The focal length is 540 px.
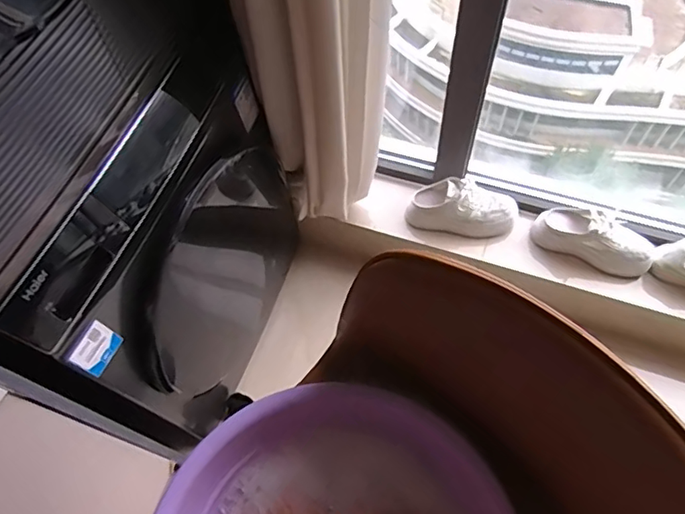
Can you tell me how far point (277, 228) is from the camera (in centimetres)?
142.6

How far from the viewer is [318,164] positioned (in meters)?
1.139

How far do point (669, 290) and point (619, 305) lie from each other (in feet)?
0.414

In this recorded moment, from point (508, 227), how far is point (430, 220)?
196 mm

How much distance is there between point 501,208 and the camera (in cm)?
132.6

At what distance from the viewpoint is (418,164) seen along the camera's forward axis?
4.637 ft

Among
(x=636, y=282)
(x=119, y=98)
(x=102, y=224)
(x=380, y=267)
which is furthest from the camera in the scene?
(x=636, y=282)

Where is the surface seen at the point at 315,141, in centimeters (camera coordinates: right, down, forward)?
(-5.4, -23.2, 108.0)

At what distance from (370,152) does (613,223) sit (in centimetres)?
58.4

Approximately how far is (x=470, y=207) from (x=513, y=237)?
0.163 m

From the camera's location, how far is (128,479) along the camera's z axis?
2.541 feet

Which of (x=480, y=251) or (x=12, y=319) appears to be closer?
(x=12, y=319)

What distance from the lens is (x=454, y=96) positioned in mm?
1158

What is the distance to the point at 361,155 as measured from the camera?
1.084 meters

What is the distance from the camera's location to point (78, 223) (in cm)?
85.1

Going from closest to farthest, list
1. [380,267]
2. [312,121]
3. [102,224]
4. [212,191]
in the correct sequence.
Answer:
[380,267], [102,224], [312,121], [212,191]

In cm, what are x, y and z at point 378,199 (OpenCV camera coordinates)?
(9.2, -14.9, 139.6)

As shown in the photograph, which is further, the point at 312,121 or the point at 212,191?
the point at 212,191

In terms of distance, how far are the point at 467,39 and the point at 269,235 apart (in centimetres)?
69.1

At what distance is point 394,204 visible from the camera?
1403 millimetres

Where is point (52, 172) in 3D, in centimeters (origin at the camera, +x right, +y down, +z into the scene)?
(-33.9, -9.9, 62.8)

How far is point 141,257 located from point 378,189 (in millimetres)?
723

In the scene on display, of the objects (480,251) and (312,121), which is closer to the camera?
(312,121)
